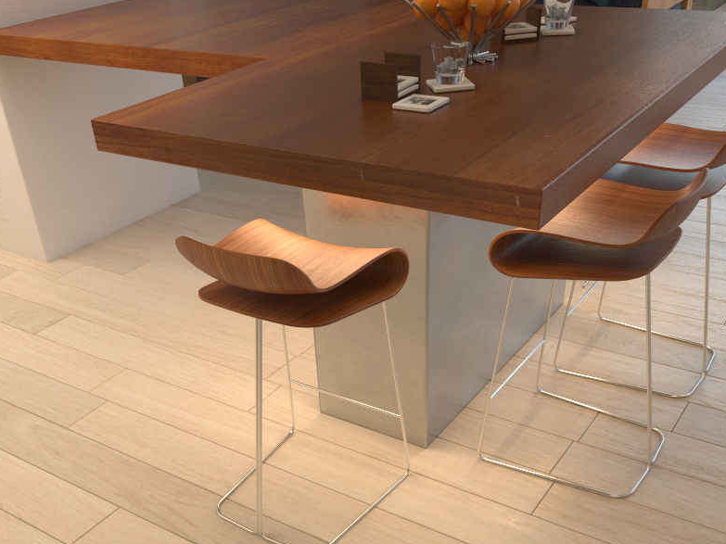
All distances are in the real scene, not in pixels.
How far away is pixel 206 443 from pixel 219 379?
36cm

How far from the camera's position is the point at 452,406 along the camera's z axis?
2.37 metres

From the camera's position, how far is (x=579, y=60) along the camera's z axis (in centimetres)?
227

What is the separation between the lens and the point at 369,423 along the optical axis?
7.73 feet

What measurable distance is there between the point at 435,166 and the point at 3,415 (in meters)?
1.71

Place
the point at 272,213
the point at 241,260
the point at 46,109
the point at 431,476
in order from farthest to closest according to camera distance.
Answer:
the point at 272,213 → the point at 46,109 → the point at 431,476 → the point at 241,260

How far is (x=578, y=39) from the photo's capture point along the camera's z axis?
2.51 meters

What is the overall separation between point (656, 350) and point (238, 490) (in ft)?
4.82

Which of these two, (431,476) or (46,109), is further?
(46,109)

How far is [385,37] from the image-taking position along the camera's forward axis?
2693 mm

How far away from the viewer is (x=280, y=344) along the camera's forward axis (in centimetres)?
286

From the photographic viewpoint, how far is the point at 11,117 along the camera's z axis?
132 inches

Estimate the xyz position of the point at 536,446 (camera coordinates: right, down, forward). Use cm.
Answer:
(49, 49, 226)

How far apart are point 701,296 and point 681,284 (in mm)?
105

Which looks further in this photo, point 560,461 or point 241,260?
point 560,461

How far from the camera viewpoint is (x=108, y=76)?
375 centimetres

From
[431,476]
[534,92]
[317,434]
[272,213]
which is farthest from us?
[272,213]

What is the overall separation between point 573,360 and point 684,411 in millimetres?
408

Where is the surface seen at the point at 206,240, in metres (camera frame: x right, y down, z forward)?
(-0.71, -0.14, 3.75)

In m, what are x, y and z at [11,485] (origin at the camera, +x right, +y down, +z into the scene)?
(-1.00, 0.59, 2.19)

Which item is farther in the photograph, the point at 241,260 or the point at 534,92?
the point at 534,92

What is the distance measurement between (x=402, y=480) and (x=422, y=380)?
0.28m

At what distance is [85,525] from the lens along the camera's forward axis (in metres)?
2.02
